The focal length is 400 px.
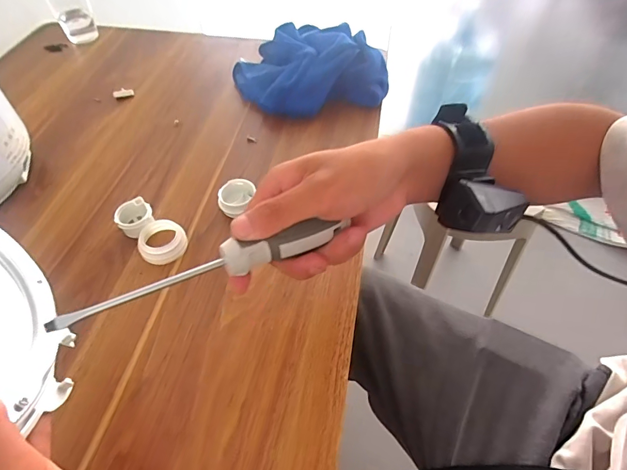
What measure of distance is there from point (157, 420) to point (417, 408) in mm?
326

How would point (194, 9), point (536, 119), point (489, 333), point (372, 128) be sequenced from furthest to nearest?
1. point (194, 9)
2. point (372, 128)
3. point (489, 333)
4. point (536, 119)

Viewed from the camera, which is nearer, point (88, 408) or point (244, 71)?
point (88, 408)

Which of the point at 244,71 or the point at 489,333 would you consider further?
the point at 244,71

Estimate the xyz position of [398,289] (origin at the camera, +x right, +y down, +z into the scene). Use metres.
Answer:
(0.122, 0.079, 0.574)

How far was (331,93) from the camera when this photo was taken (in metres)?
0.52

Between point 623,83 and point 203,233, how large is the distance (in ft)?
5.25

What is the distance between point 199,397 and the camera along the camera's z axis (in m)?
0.30

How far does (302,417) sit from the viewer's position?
296 millimetres

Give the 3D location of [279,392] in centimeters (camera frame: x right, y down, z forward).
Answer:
(-2.6, 12.2, 30.6)

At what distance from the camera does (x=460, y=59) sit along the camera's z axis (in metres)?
1.26

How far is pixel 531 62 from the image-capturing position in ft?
4.27

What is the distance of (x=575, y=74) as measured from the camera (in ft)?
4.41

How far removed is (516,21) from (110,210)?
1.26 metres

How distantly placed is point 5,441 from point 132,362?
0.439 feet

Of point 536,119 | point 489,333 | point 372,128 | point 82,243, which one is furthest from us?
point 372,128

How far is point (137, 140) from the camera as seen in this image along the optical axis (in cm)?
51.1

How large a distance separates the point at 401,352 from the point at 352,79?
1.201 ft

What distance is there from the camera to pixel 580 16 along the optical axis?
1171 millimetres

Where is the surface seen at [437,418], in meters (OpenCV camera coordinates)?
(0.149, 0.221, 0.477)

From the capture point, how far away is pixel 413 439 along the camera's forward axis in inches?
19.00

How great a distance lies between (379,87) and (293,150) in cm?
14.4

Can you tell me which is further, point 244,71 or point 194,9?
point 194,9
